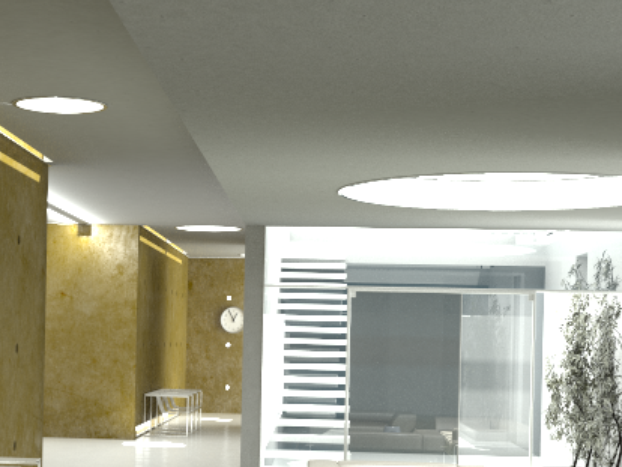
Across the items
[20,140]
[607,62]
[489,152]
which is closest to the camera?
[607,62]

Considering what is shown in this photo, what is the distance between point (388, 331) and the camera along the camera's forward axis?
42.6 ft

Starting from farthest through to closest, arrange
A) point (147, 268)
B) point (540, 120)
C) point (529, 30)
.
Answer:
point (147, 268) → point (540, 120) → point (529, 30)

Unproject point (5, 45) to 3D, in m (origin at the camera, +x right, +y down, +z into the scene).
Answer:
(-1.83, -1.12, 7.95)

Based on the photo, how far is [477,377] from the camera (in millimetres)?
12961

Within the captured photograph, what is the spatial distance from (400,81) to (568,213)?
6.02m

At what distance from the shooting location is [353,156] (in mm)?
8217

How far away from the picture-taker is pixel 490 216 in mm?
11953

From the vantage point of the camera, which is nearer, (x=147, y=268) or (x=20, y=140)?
(x=20, y=140)

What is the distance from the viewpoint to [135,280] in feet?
66.4

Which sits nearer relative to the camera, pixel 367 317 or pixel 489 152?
pixel 489 152

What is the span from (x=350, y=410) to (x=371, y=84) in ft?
24.3

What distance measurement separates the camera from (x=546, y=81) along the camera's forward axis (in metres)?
5.86

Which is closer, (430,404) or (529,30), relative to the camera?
(529,30)

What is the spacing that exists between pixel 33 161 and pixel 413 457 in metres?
4.65

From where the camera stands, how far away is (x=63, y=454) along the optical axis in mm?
17267

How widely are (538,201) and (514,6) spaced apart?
6.73 m

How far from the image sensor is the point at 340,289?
1308 centimetres

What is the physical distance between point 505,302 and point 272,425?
2535mm

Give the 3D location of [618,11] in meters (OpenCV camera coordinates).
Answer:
(1.01, -0.73, 4.64)

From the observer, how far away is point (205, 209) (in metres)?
17.8

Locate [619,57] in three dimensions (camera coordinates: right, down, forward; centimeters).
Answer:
(118, -67, 537)

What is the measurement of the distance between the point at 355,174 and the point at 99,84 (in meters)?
1.85
